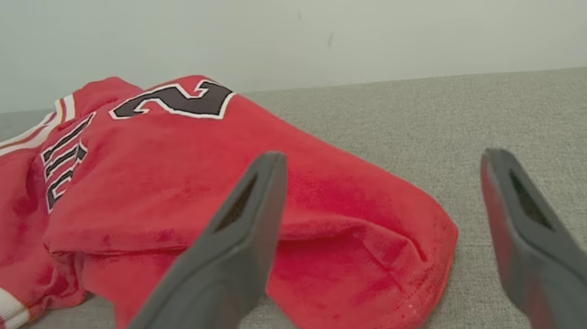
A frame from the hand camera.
1. Which one is deeper in the image, the spot at pixel (108,200) or the spot at pixel (180,110)?
the spot at pixel (180,110)
2. From the camera's point of view, which is nearer: the spot at pixel (41,279) or the spot at pixel (45,87)?
the spot at pixel (41,279)
3. distance from camera to the spot at pixel (171,111)? A rough figure will do. Don't use digits.
thirteen inches
4. Which sits closer to the camera, the spot at pixel (525,233) or the spot at pixel (128,64), in this frame?
the spot at pixel (525,233)
5. How much is the distance from the spot at pixel (180,110) to the spot at pixel (45,87)? A rough figure will do. Don't use digits.
twenty-one inches
